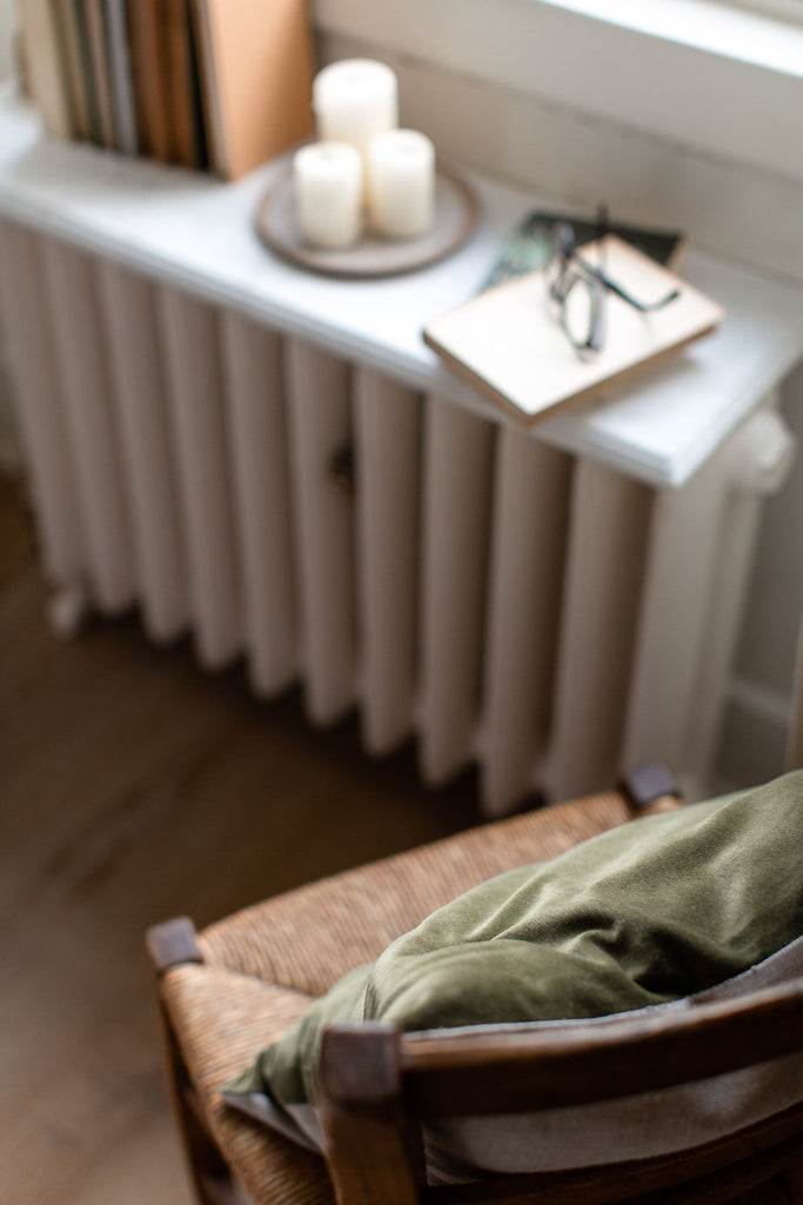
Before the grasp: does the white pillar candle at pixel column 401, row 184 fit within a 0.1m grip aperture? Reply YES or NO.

YES

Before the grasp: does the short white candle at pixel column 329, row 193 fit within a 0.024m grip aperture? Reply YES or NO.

NO

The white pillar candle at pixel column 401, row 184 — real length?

Approx. 0.09m

